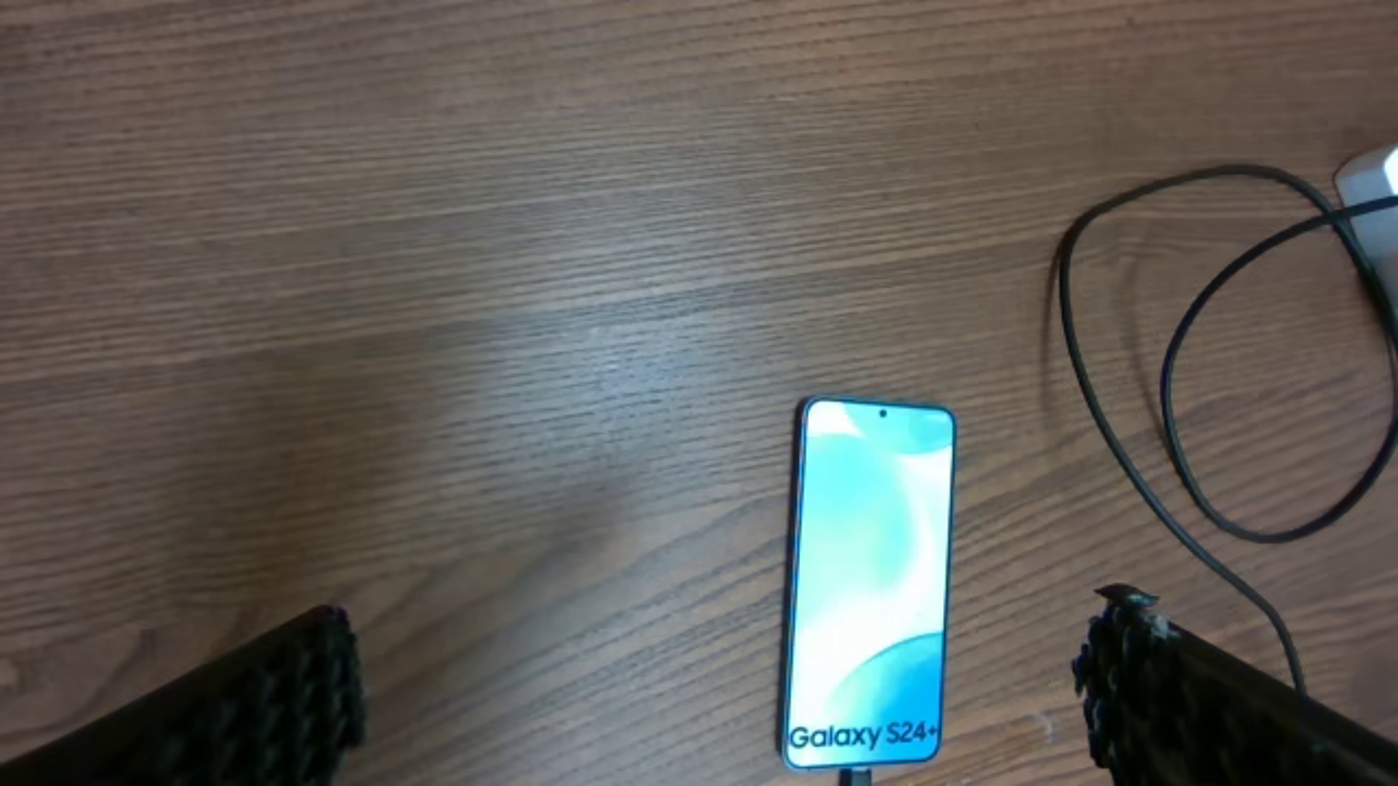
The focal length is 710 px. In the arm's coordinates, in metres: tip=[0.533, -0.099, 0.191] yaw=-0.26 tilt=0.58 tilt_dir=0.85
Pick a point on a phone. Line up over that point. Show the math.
Phone: at (877, 448)
Going straight down, the gripper lands at: (559, 506)
Offset right in the image ≈ 0.134 m
Offset up in the image ≈ 0.024 m
Image right, in the arm's axes = (cos(yaw), sin(yaw)) = (cos(-0.26), sin(-0.26)) = (0.966, -0.257)
Image up, in the arm's axes = (-sin(yaw), cos(yaw)) = (0.257, 0.966)
Move = offset right × image right + offset up × image up = 0.134 × (0.966, -0.257) + 0.024 × (0.257, 0.966) = (0.136, -0.011) m
New position = tip + move = (0.533, -0.099) + (0.136, -0.011) = (0.669, -0.110) m
Length of the move = √(0.136² + (-0.011)²) = 0.136 m
Lined up before the move (within 0.02 m)? 0.136 ≥ 0.02, so no
